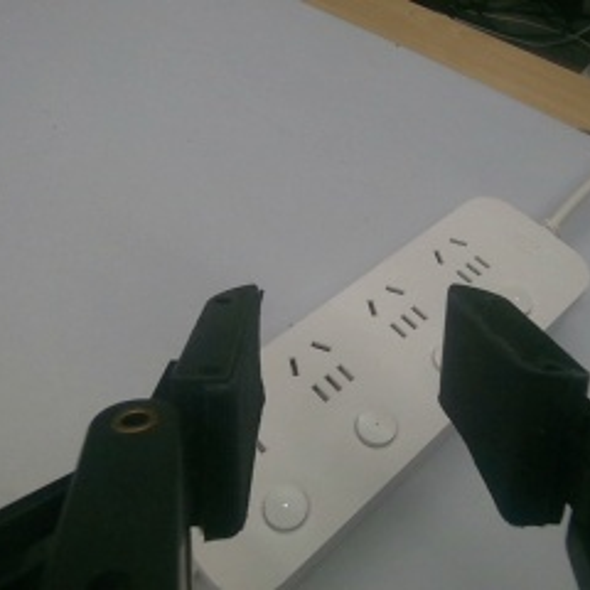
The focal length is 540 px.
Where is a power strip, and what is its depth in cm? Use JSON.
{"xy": [355, 419], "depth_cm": 19.1}
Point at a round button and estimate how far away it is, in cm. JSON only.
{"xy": [286, 505], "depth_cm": 17.2}
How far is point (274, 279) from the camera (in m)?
0.264
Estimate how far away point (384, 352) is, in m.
0.208
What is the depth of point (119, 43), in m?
0.375
